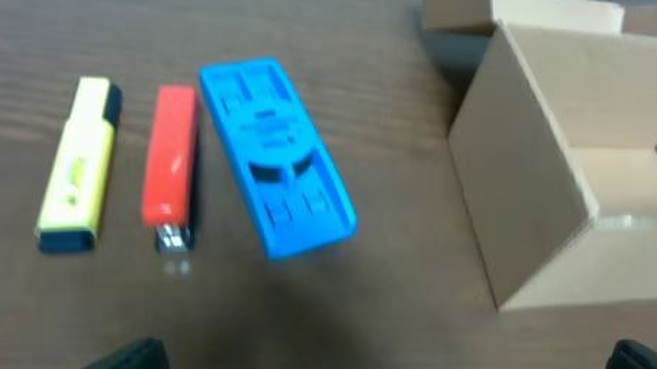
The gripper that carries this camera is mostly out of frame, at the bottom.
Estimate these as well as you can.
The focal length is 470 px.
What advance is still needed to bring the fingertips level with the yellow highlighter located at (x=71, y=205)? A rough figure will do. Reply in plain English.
The along-axis distance from the fingertips to the yellow highlighter works out to 141 mm.

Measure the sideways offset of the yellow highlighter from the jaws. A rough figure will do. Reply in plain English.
The lateral move that lines the hand up with the yellow highlighter is 159 mm to the left.

